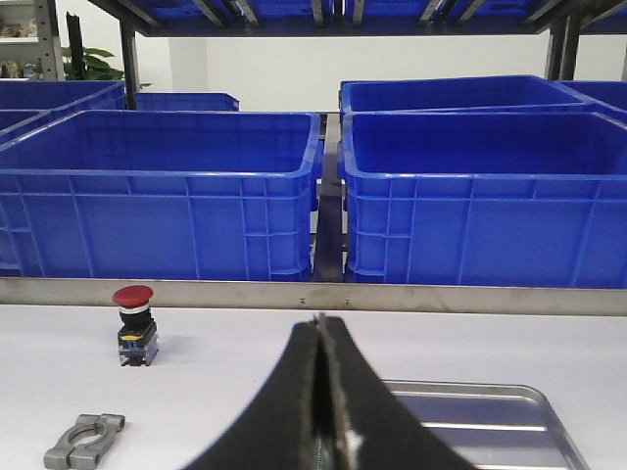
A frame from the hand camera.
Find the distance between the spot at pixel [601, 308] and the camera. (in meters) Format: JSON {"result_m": 0.586}
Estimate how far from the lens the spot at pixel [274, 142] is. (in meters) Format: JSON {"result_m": 0.843}
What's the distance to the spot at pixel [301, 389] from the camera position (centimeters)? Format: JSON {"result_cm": 8.2}
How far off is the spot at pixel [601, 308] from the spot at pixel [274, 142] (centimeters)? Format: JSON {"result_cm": 54.3}
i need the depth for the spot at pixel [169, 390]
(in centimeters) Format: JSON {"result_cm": 45.9}
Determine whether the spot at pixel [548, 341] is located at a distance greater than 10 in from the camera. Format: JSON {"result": true}
